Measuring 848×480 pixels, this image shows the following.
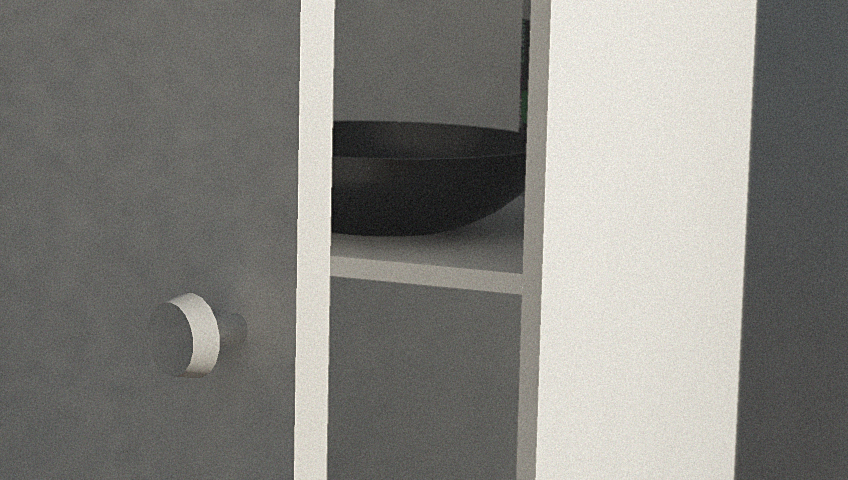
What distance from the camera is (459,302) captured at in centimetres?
115.0

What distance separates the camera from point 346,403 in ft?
3.884

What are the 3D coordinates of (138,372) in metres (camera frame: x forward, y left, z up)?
(0.756, 0.099, -0.046)

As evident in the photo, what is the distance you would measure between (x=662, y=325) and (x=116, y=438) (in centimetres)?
28.8

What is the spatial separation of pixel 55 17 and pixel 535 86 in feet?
0.572

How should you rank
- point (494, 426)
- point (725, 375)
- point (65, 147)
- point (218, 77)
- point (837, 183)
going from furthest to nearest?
1. point (837, 183)
2. point (494, 426)
3. point (725, 375)
4. point (65, 147)
5. point (218, 77)

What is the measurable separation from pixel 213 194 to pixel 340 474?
496 millimetres

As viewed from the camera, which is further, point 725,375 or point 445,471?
point 445,471

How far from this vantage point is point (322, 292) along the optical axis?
2.294ft

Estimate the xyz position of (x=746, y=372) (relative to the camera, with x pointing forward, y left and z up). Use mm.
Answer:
(2190, -325, -133)

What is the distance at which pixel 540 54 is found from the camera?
79.2cm

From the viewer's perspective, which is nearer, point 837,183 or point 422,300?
point 422,300

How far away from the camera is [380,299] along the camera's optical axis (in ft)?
3.830

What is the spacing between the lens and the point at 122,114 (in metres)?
0.749

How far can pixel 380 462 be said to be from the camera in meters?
1.181

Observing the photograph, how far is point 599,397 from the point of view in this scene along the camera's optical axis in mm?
881

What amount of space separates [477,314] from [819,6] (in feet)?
3.181
